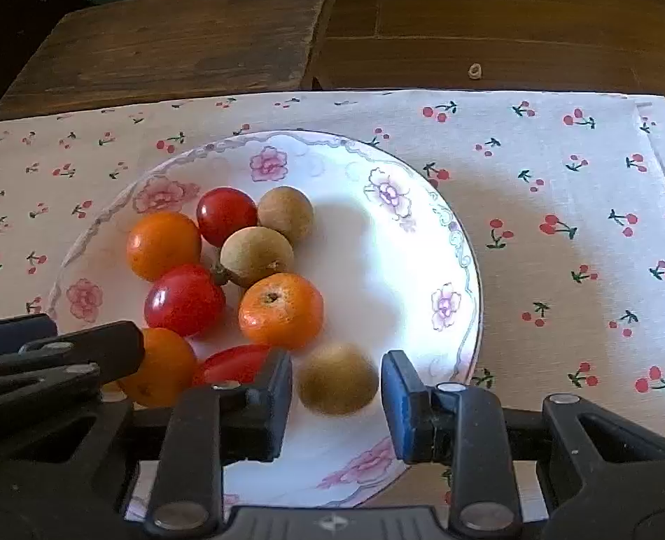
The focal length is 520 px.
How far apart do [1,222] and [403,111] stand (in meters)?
0.27

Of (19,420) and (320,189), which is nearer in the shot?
(19,420)

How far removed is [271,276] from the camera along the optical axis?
0.21 meters

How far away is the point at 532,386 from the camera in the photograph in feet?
0.65

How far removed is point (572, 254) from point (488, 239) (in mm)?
42

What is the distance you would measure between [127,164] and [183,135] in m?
0.04

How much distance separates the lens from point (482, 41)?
71.5 cm

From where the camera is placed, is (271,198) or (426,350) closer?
(426,350)

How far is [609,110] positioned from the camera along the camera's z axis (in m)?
0.27

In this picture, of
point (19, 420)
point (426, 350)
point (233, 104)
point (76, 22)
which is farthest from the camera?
point (76, 22)

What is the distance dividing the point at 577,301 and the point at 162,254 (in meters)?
0.18

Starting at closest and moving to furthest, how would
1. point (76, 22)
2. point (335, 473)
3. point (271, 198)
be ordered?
1. point (335, 473)
2. point (271, 198)
3. point (76, 22)

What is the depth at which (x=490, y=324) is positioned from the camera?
21.7 cm

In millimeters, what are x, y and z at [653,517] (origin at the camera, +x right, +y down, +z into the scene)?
(41, 32, 52)

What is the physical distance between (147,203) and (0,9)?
1.452 feet

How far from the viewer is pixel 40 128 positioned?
1.119ft

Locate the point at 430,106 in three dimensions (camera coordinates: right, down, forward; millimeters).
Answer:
(55, -92, 281)

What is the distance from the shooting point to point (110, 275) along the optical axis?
236mm

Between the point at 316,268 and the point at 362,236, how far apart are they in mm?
26

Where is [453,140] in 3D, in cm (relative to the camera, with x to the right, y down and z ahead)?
(6.6, -7.0, 27.3)

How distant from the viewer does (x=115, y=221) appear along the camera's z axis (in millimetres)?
241

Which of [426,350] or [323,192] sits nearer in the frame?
[426,350]

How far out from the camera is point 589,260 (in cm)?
22.4
